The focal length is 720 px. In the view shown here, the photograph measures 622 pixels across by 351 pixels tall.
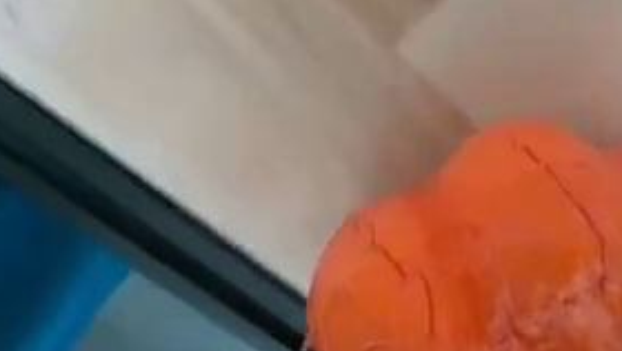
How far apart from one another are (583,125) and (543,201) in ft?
0.120

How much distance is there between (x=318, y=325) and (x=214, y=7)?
5.6 centimetres

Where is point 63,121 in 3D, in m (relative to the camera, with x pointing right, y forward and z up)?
(-0.044, 0.146, 0.009)

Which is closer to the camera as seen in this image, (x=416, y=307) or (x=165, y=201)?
(x=416, y=307)

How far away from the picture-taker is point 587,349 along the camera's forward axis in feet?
0.252

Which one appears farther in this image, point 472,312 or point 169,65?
point 169,65

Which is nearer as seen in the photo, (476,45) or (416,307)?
(416,307)

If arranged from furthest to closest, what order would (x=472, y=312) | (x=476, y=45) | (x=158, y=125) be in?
(x=158, y=125) → (x=476, y=45) → (x=472, y=312)

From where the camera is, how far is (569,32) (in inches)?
4.30

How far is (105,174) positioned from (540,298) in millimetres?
96

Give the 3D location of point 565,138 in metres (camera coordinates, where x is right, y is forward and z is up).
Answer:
(0.035, 0.095, 0.005)

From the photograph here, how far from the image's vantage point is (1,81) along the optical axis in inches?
5.69

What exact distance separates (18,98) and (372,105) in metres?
0.065

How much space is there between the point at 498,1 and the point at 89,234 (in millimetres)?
95

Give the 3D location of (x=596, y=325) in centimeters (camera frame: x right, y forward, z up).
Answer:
(3.2, 7.7, -1.7)

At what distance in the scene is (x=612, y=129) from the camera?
0.378 feet

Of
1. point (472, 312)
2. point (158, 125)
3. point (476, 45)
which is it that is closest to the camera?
point (472, 312)

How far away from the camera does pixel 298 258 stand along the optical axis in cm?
14.8

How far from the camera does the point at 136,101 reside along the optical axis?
0.138m

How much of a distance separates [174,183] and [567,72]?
0.251 feet

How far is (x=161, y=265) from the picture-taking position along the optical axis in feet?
0.520

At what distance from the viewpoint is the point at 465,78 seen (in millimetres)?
118

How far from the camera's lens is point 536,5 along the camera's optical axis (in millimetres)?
109
